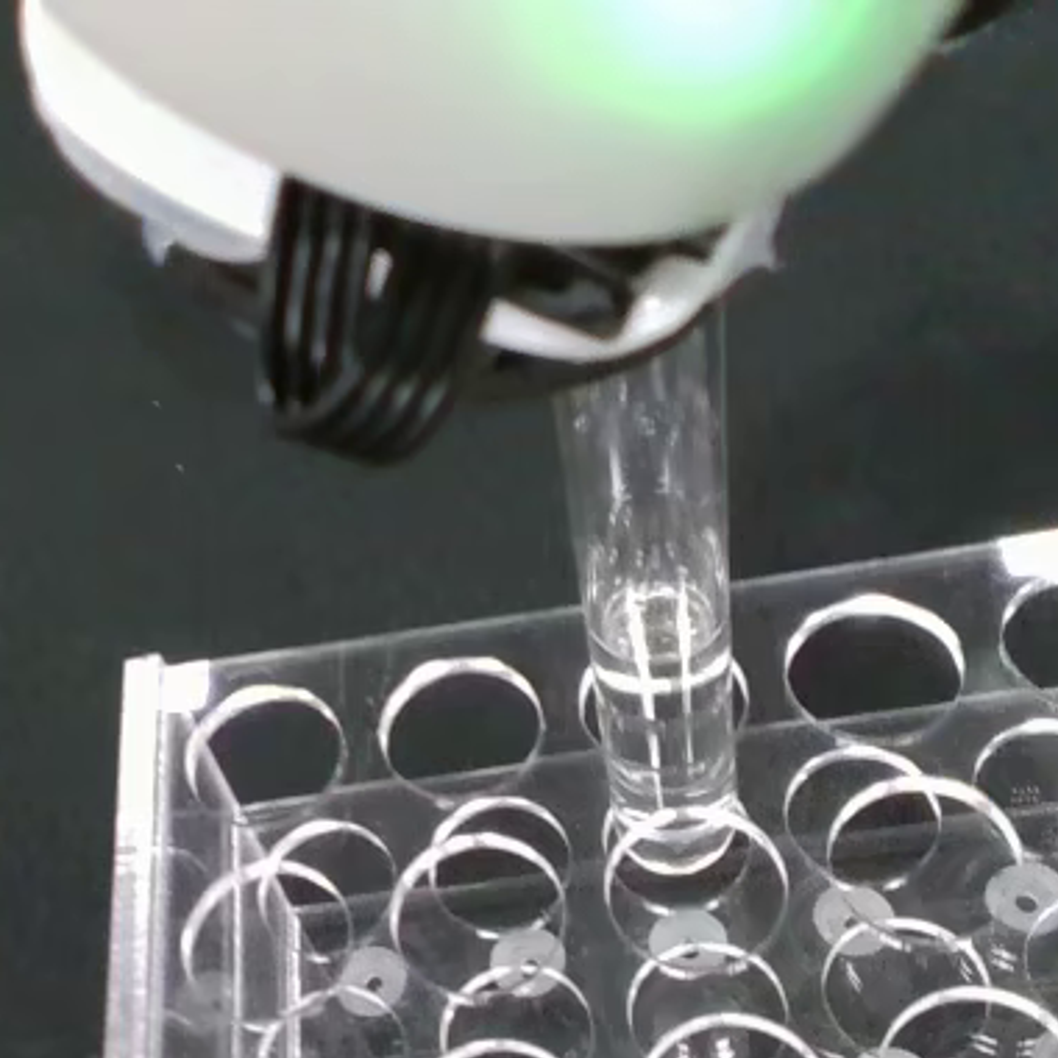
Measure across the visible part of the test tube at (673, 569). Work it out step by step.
Physical size: about 1.5 cm
Edges: (579, 573), (727, 568)
Size in pixels = sqrt((727 - 579)^2 + (573 - 568)^2) = 148 px
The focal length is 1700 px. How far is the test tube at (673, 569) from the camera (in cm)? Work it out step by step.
Depth = focal length * physical size / size in pixels = 1700 * 1.5 / 148 = 17.2 cm
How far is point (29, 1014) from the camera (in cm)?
27.1
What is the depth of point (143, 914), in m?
0.191
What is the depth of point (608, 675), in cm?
18.9
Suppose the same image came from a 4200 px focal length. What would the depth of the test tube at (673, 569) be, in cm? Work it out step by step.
Depth = focal length * physical size / size in pixels = 4200 * 1.5 / 148 = 42.6 cm
